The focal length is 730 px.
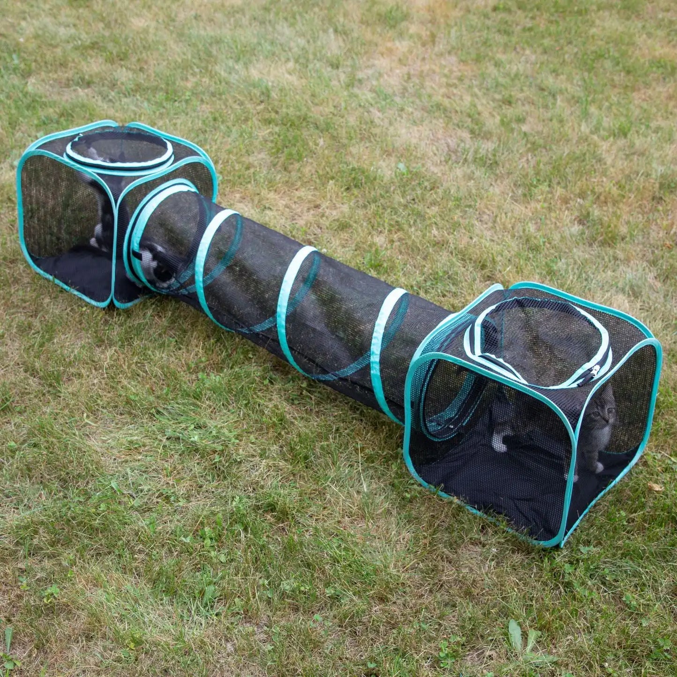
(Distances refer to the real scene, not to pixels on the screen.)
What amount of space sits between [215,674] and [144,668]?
225mm

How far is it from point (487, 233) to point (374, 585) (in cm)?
246

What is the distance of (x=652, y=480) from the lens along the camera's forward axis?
2916mm

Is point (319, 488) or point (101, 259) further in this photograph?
point (101, 259)

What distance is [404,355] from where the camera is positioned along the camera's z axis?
9.50 feet

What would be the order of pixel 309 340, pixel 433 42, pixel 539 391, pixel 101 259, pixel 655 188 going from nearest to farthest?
pixel 539 391
pixel 309 340
pixel 101 259
pixel 655 188
pixel 433 42

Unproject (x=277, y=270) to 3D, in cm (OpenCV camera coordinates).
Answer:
(-26, -30, 314)

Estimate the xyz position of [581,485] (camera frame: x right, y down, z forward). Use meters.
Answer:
(0.89, 0.54, 2.68)

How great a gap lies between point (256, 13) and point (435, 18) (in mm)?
1698

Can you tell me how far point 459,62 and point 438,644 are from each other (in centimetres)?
512

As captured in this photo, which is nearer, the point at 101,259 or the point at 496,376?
the point at 496,376

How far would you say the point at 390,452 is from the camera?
3021mm

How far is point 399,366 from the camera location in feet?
9.51

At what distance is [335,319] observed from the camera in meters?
3.03

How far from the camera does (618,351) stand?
107 inches

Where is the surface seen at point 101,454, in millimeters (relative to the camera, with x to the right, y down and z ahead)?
(-964, 473, 2967)

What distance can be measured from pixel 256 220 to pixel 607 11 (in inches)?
194

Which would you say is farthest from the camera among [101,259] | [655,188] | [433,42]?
[433,42]

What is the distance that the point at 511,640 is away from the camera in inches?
94.8

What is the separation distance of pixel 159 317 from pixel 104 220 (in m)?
0.53

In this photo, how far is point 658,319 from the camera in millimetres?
3771

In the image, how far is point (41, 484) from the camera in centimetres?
284

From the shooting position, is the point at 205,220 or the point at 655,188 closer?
the point at 205,220
